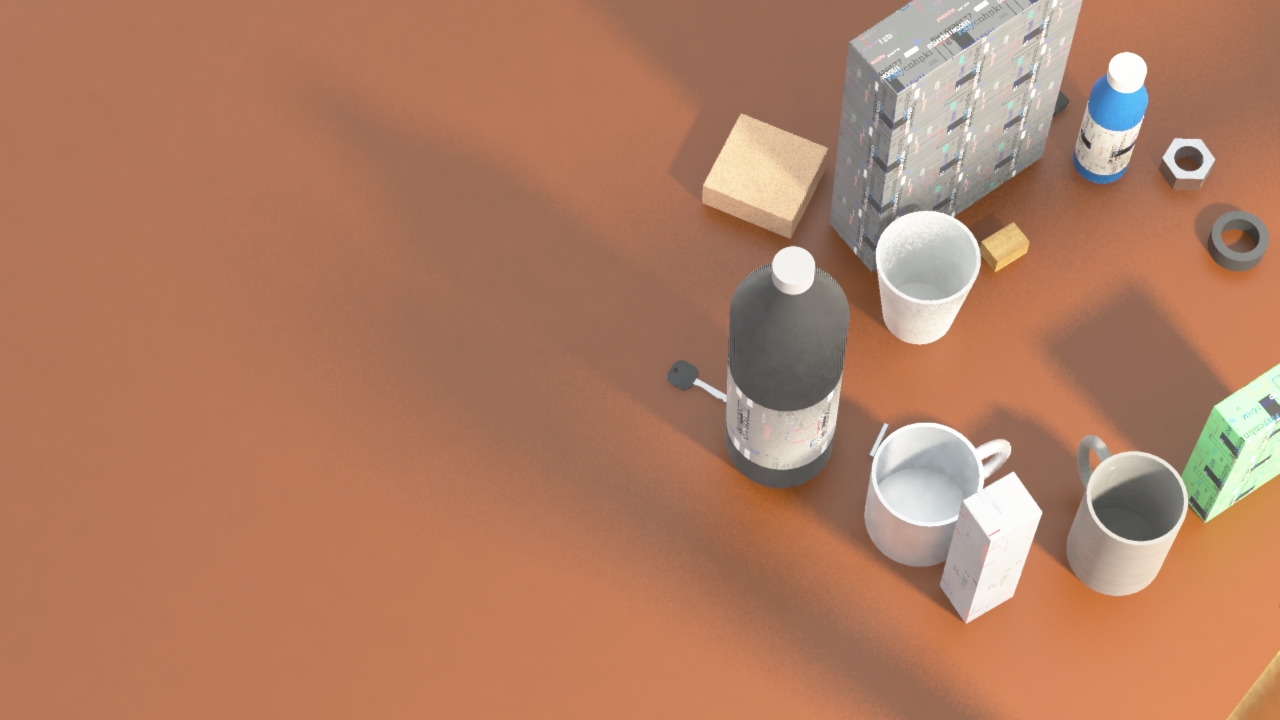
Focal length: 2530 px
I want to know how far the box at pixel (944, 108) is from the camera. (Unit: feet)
Approximately 6.4 ft.
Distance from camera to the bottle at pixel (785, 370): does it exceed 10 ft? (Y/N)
N.
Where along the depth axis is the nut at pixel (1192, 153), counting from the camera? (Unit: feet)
Approximately 7.1 ft.
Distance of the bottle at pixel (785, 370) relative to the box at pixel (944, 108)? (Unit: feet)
Approximately 0.9 ft.
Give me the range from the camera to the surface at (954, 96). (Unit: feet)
Approximately 6.4 ft.
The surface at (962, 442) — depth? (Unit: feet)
Approximately 6.5 ft.
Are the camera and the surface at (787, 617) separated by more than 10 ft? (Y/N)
N.
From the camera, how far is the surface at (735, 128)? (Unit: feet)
Approximately 7.1 ft.
